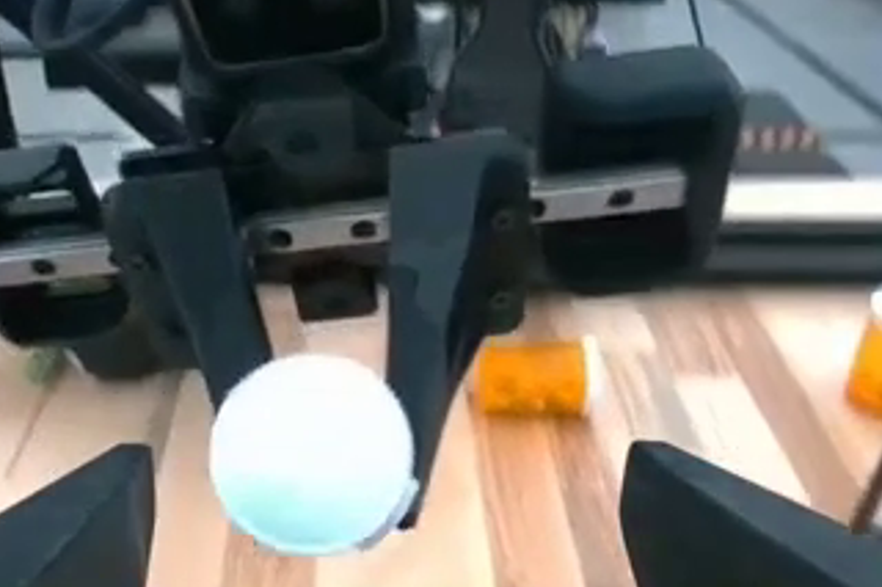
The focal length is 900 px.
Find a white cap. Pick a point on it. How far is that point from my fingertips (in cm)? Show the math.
Where the fingertips would meet: pixel (396, 482), depth ~ 10.9 cm
White cap: pixel (312, 436), depth ~ 11.7 cm
Ahead = object depth - fingertip depth = 11.7 - 10.9 = 0.8 cm
Right of the fingertips ~ -1.0 cm
Down from the fingertips ~ -0.5 cm
Distance = sqrt(ahead**2 + right**2 + down**2) = sqrt(0.8**2 + (-1.0)**2 + (-0.5)**2) = 1.4 cm
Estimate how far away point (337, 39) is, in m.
0.20
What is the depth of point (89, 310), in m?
0.25
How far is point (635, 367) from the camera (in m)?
0.57
